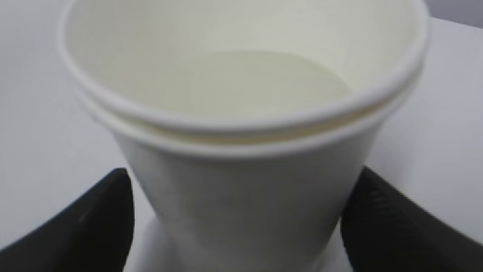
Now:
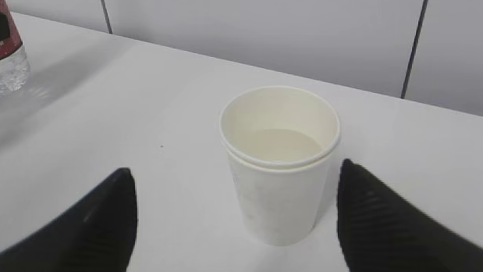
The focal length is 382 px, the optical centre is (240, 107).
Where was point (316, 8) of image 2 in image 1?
out of view
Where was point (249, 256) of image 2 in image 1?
out of view
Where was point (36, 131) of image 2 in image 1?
out of view
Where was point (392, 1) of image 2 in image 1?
out of view
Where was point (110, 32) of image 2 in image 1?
out of view
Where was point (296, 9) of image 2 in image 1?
out of view
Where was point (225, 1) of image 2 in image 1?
out of view
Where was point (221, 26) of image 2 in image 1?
out of view
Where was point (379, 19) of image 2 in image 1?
out of view
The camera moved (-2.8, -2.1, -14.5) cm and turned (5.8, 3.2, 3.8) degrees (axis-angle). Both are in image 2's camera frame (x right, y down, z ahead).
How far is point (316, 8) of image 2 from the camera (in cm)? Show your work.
In image 1: out of view, so can't triangulate
Depth ≈ 41.1 cm
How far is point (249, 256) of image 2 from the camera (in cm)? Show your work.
In image 1: out of view, so can't triangulate
Depth ≈ 25.1 cm
